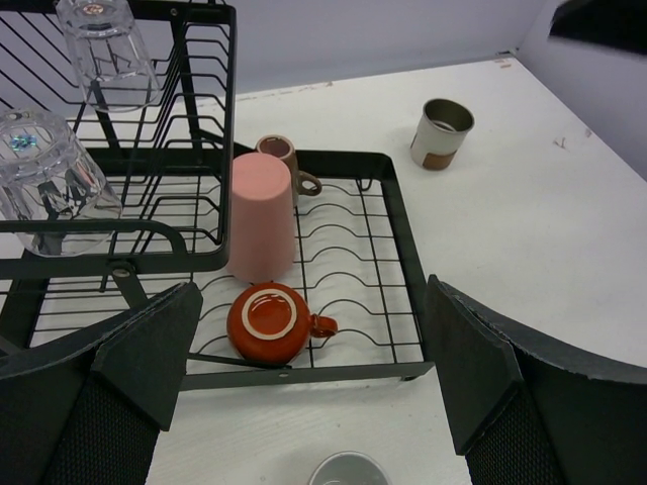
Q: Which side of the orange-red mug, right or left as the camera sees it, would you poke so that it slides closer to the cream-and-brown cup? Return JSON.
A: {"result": "left"}
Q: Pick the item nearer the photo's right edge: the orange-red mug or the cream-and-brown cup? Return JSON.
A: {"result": "the cream-and-brown cup"}
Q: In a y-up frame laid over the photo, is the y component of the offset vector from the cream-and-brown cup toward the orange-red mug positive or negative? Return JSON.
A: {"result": "negative"}
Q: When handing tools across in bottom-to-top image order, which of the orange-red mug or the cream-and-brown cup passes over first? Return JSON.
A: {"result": "the orange-red mug"}
